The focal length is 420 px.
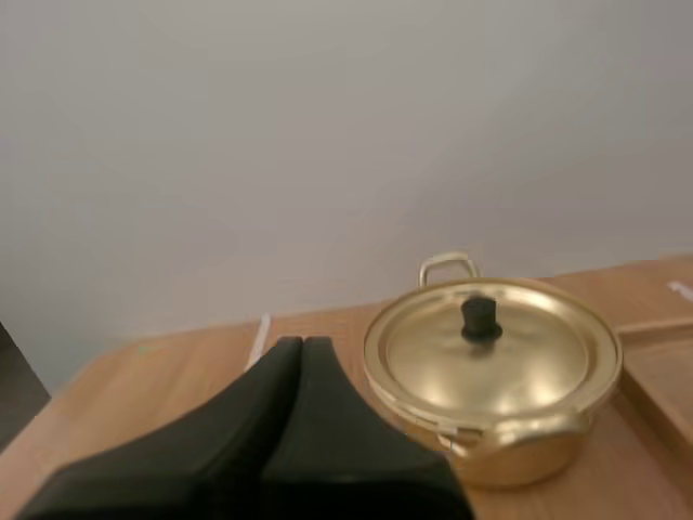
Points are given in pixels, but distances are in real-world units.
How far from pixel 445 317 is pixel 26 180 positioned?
465 millimetres

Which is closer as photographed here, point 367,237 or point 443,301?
point 443,301

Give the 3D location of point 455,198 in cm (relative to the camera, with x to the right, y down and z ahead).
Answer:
(11.0, -6.6, 46.0)

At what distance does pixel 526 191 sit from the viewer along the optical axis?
0.456 meters

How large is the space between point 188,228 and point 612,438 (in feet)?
1.461

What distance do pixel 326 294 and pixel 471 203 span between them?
19.7cm

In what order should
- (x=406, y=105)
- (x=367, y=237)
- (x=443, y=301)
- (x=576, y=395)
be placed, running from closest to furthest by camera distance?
1. (x=576, y=395)
2. (x=443, y=301)
3. (x=406, y=105)
4. (x=367, y=237)

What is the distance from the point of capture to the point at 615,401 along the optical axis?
0.337m

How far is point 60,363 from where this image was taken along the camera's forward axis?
1.800 feet

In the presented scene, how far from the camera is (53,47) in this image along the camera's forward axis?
40.3 cm

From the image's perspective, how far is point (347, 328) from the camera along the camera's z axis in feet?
1.643

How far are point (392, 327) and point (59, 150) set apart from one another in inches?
15.56

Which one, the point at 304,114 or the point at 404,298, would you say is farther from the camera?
the point at 304,114

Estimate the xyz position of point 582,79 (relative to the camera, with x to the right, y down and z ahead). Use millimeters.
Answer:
(226, -178, 413)

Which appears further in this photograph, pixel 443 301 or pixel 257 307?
pixel 257 307

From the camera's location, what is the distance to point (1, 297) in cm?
51.1

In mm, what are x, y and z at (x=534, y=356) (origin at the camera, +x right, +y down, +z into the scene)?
(129, 70, 300)

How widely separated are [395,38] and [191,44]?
0.644 ft

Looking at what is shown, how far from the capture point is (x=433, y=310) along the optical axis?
0.370 metres

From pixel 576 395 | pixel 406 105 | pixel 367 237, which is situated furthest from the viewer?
pixel 367 237

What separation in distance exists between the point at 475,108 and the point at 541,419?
305mm

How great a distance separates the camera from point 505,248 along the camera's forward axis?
1.578 feet

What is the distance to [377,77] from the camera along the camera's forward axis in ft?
1.355
